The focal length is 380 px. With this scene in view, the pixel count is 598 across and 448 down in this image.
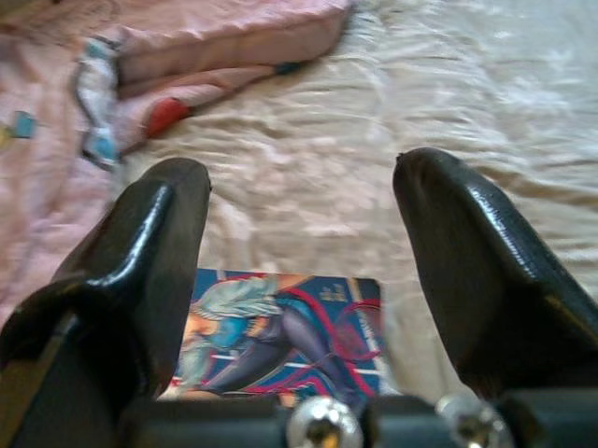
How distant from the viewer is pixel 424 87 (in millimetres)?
491

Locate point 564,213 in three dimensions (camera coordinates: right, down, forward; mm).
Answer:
(255, -6, 351)

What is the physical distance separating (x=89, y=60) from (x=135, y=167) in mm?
132

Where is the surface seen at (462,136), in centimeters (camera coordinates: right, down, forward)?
(19.2, -9.5, 42.6)

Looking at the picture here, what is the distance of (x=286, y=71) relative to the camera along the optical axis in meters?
0.527

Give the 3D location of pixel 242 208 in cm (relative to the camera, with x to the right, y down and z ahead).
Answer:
(-5.4, -1.1, 38.1)

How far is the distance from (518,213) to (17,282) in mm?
376

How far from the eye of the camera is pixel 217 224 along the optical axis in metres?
0.369

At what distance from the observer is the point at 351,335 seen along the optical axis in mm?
279

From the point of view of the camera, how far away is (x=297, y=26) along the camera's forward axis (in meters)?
0.506

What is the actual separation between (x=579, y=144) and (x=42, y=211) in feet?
1.815

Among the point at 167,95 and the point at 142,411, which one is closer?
the point at 142,411

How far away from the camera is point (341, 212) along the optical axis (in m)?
0.370

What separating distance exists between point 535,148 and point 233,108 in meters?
0.358

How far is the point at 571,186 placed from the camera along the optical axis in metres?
0.370

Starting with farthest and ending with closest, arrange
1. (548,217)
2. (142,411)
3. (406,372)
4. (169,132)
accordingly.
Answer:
(169,132) → (548,217) → (406,372) → (142,411)

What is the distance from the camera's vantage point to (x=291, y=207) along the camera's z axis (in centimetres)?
37.8

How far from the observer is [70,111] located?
1.278 feet

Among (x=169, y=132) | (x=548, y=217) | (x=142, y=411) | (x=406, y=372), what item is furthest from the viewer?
(x=169, y=132)

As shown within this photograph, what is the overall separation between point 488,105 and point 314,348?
1.228 feet

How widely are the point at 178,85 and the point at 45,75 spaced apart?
0.212m

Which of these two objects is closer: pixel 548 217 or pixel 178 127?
pixel 548 217

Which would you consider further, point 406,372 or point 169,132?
point 169,132
